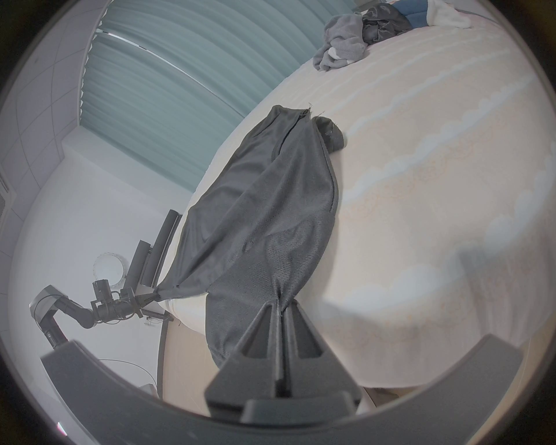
the spot at pixel x=254, y=99 vs the spot at pixel x=353, y=122 depth delta (centimeters):
108.0
estimated depth of the spot at pixel x=373, y=216 (centimeters):
8.9
the spot at pixel x=316, y=109 camera distance (centimeters):
21.6
the spot at pixel x=160, y=116 depth (centimeters):
126.3
distance the spot at pixel x=160, y=116 to the spot at pixel x=316, y=109 (centimeters):
209.5
the spot at pixel x=260, y=232 depth (centimeters):
15.8
depth at the spot at pixel x=254, y=92 (centimeters):
116.2
the spot at pixel x=260, y=232 distance from the spot at pixel x=353, y=122 (centimeters):
16.4
